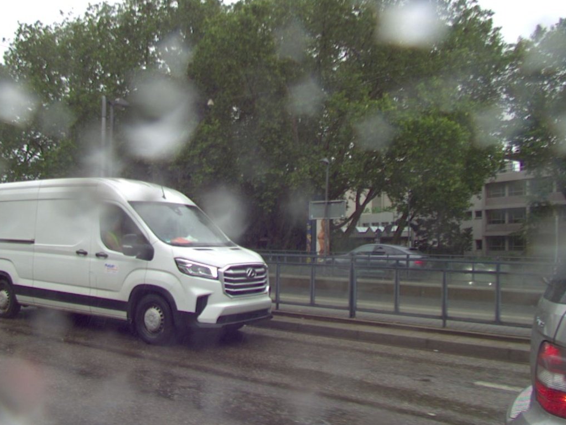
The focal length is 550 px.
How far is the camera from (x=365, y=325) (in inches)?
352

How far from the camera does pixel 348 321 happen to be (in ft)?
30.3

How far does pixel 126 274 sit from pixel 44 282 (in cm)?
194

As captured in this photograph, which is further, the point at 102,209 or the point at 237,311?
the point at 102,209

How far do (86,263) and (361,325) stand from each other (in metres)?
4.38

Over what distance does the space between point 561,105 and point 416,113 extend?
17.6 meters

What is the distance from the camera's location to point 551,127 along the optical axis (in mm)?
47218

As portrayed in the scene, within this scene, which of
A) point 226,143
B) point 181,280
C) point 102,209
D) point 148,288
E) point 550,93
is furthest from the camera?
point 550,93

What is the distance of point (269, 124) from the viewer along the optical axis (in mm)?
34798

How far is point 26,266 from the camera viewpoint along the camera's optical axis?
8.75 metres

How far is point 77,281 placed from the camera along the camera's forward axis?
8.13 m

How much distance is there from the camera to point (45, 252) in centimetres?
856

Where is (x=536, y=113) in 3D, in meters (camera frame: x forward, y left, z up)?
(47.09, -19.02, 7.28)

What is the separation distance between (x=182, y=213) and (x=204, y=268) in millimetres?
772

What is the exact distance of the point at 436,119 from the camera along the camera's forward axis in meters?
34.4

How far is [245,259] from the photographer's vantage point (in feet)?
25.6

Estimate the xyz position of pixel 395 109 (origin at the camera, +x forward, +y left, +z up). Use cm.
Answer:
(3324, -618, 561)

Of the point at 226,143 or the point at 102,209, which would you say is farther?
the point at 226,143

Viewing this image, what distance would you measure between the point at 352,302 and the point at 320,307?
1311 millimetres

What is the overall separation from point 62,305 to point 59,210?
1475 mm

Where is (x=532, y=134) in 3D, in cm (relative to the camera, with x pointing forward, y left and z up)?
(4682, -1866, 569)

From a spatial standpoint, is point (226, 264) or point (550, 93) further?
point (550, 93)

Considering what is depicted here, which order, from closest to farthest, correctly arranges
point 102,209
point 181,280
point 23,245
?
point 181,280
point 102,209
point 23,245
